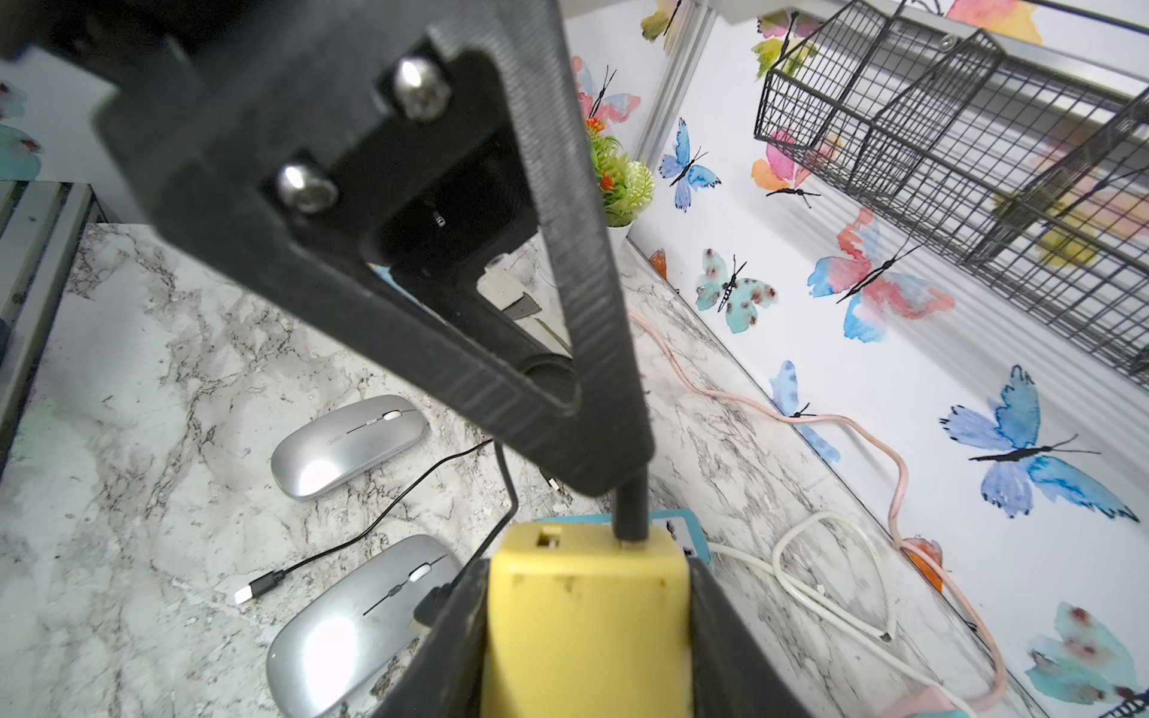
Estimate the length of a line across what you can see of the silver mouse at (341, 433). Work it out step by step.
Real span ~ 5.5 cm
Edge pixels: (330, 412), (362, 471)
Apparent span = sqrt((362 - 330)**2 + (471 - 412)**2) = 67 px
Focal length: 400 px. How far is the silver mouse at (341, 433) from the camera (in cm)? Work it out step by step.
Distance = focal length * real span / apparent span = 400 * 5.5 / 67 = 32.8 cm
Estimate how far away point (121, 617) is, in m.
0.232
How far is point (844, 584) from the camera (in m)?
0.402
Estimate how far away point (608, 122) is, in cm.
68.1
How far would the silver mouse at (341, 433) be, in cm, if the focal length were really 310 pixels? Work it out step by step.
Distance = focal length * real span / apparent span = 310 * 5.5 / 67 = 25.4 cm
